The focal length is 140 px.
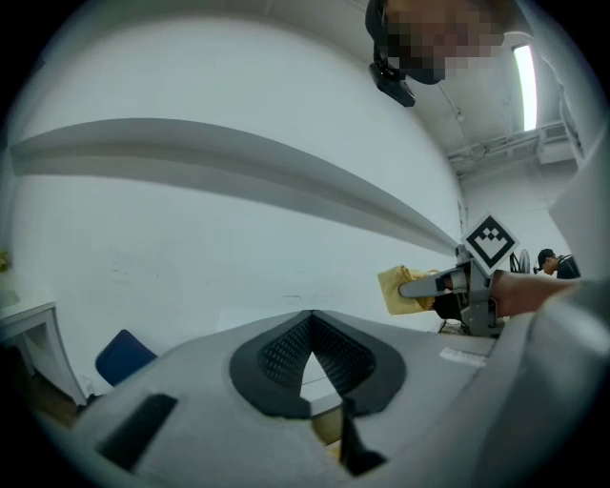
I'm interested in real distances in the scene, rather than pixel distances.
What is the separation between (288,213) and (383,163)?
1.761 ft

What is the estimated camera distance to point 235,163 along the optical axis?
489mm

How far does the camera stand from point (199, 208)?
43.3 cm

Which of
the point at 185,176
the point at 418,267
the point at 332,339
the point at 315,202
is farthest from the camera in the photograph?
the point at 418,267

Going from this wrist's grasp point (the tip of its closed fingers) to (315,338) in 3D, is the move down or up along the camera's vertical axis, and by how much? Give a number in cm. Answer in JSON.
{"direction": "down", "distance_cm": 1.9}

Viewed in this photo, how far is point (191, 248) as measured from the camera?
1.357 feet

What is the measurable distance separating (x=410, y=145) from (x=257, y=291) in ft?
4.431

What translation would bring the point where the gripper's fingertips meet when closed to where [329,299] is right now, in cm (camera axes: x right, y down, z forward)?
(9.9, 20.2, 51.8)

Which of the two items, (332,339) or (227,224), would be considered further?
(227,224)

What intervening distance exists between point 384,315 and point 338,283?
0.464 metres

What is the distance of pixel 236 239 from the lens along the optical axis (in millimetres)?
484

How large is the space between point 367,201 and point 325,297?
559 millimetres

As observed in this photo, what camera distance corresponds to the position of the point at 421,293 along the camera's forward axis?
0.610ft

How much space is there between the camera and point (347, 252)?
694mm

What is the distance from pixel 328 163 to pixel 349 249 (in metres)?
0.412

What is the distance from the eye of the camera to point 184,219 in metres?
0.408

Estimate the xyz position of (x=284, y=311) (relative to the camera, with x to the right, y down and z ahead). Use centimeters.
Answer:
(-8.4, 26.6, 53.5)

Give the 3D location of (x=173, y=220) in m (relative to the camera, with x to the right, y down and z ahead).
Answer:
(-0.456, -0.081, 0.391)

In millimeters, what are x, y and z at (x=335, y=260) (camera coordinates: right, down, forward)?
(141, 78, 660)

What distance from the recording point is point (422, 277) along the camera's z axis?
7.57 inches

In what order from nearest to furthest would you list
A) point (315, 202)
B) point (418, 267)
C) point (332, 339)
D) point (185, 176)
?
point (332, 339) < point (185, 176) < point (315, 202) < point (418, 267)

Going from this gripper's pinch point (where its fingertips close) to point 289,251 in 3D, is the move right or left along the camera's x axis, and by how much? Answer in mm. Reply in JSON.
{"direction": "left", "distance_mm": 74}

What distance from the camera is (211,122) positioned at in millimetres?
300

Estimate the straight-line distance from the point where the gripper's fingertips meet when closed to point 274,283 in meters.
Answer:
0.449

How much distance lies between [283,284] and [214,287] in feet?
0.822

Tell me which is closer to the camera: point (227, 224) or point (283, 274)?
point (227, 224)

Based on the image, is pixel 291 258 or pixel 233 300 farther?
pixel 291 258
